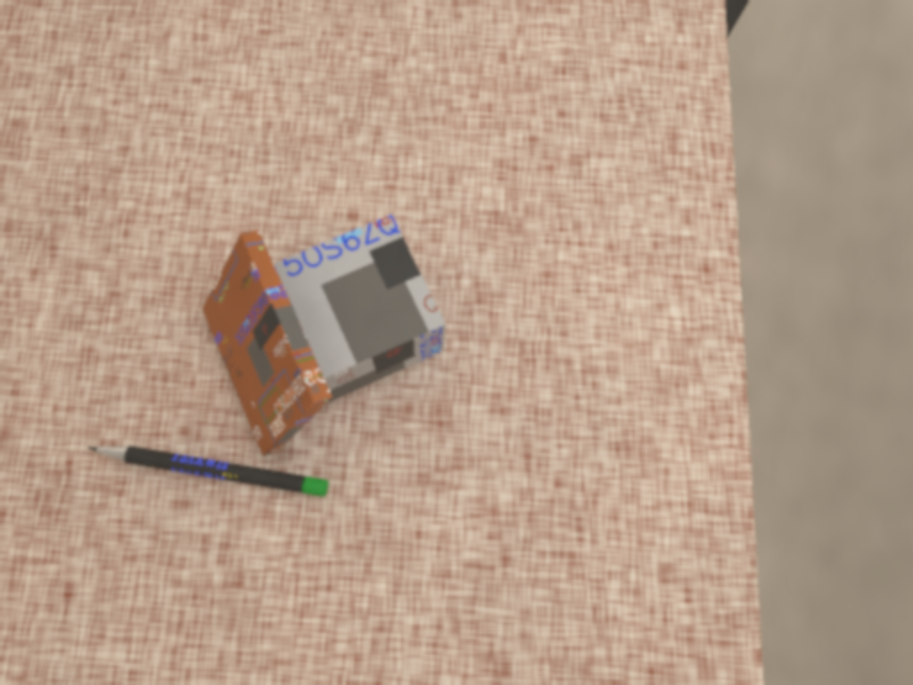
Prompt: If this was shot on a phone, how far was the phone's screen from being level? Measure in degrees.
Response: 15

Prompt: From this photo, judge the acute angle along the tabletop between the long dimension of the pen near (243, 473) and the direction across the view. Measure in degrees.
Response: 9

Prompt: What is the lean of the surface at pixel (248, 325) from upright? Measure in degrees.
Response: 30

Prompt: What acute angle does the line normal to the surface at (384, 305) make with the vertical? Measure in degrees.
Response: 0

